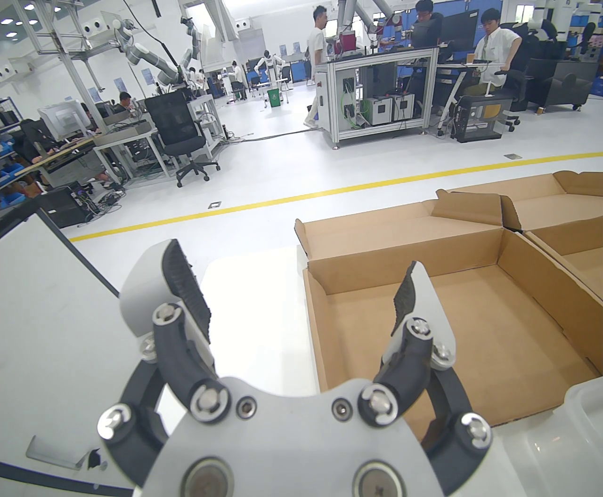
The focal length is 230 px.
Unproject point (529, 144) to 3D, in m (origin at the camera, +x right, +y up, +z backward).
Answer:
(2.545, 1.157, -2.204)

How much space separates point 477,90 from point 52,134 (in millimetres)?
5468

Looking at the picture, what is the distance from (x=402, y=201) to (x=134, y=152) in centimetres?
404.4

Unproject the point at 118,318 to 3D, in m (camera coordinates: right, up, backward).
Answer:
(-0.446, -0.171, -0.555)

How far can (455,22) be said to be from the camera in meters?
2.156

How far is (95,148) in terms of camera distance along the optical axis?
303.1 centimetres

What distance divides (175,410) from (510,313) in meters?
0.462

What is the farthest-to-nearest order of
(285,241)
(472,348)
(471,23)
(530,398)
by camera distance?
(471,23) → (285,241) → (472,348) → (530,398)

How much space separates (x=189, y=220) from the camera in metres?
2.166

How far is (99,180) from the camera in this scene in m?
3.355

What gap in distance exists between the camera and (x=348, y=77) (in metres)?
2.569

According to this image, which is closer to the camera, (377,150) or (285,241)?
(285,241)

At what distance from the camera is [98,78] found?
11.273 ft

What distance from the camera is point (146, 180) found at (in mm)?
3386

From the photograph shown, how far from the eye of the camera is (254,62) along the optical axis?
5522 millimetres

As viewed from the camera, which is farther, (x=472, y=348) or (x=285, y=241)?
(x=285, y=241)

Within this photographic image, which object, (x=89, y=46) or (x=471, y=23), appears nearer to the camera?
(x=471, y=23)

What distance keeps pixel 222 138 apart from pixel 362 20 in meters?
2.668

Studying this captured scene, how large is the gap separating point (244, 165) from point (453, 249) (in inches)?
123.20

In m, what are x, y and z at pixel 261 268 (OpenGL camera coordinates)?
(-0.063, -0.033, -0.457)

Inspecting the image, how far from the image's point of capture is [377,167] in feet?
7.568

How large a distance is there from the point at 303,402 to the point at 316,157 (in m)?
3.041

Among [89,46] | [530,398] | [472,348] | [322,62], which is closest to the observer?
[530,398]
